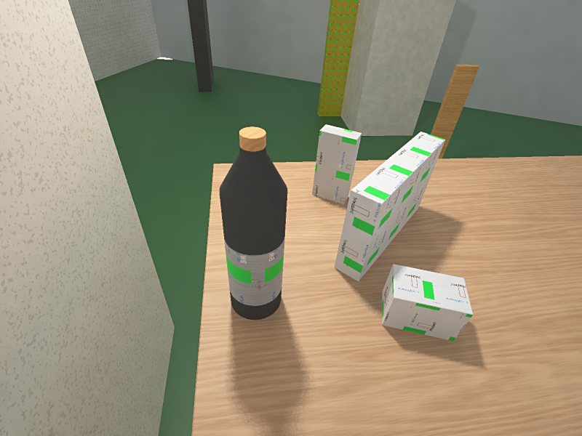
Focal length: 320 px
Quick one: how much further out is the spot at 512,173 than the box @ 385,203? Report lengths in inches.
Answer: ~17.7 in
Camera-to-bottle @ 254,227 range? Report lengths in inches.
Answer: ~15.6 in
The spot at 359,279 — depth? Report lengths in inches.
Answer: ~23.7 in
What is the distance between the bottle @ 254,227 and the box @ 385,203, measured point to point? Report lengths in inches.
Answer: ~8.9 in
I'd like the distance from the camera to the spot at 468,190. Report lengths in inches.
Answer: ~34.1 in
